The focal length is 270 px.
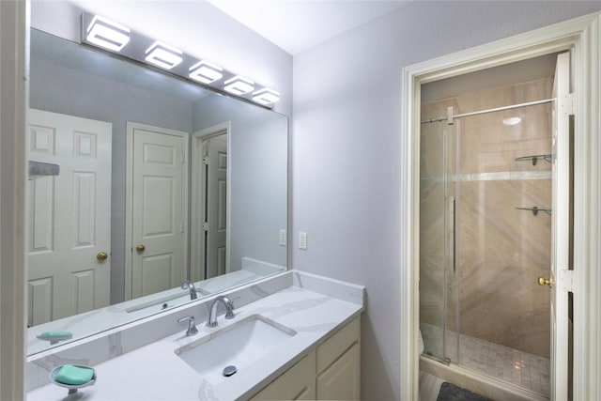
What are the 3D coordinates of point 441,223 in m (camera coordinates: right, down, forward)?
(0.95, 0.15, 1.78)

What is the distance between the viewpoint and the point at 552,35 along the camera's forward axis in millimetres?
1023

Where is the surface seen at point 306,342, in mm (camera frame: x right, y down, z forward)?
(26, 595, 1115)

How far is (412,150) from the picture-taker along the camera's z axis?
1.36 metres

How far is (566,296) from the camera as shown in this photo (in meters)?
1.05

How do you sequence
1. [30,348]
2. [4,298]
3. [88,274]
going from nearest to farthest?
[4,298], [30,348], [88,274]

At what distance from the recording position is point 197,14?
1.30m

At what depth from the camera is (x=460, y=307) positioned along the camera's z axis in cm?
215

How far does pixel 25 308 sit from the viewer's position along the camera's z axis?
0.36m

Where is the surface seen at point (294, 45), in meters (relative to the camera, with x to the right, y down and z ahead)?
(-0.04, -1.00, 1.71)

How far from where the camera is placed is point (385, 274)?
4.76 feet

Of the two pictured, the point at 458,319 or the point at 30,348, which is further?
the point at 458,319

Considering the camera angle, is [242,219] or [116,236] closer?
[116,236]

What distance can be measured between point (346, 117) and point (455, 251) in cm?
128

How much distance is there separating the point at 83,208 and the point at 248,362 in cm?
94

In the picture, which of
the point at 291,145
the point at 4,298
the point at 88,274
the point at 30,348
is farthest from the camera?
the point at 291,145

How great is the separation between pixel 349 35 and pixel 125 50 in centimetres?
117

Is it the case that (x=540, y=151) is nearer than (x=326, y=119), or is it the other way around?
(x=326, y=119)

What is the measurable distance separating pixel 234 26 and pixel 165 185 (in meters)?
0.95

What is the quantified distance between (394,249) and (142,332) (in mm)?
1226

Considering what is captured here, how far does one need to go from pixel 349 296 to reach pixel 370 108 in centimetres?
108

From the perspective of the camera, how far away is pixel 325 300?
1.58m

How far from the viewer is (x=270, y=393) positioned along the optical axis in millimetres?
940
